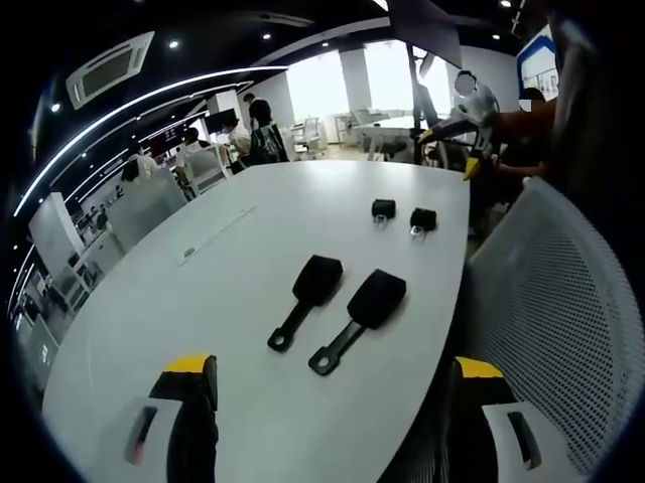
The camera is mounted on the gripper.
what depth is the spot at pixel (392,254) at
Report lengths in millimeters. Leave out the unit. 346
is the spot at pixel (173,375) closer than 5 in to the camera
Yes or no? Yes.
